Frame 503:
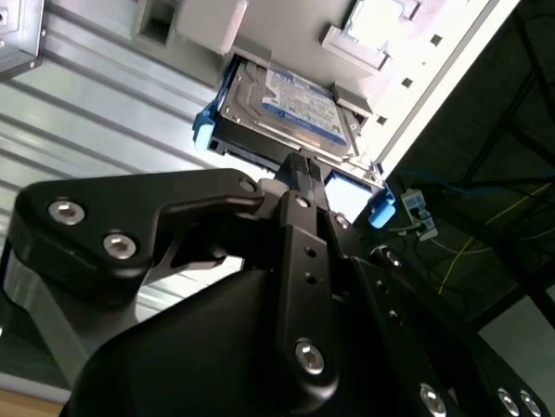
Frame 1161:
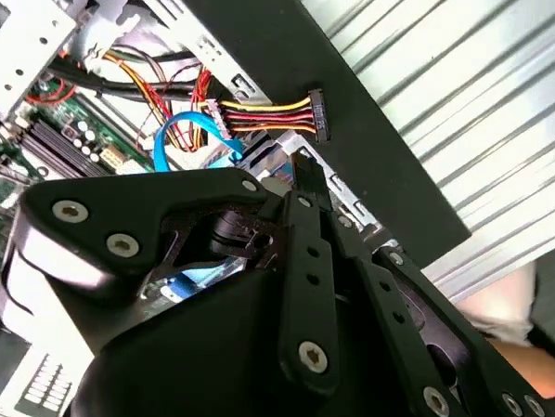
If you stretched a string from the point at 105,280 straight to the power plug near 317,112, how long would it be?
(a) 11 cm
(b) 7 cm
a
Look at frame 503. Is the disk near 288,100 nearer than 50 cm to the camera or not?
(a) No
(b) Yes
b
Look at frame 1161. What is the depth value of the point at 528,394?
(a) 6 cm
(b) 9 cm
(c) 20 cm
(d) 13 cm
b
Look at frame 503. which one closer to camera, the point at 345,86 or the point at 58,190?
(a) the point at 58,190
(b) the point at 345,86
a
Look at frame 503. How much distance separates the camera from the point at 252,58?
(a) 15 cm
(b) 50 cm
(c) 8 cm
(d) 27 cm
d
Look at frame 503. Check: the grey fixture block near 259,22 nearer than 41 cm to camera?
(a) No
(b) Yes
b
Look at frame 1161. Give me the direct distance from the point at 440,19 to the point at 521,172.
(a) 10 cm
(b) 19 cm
b
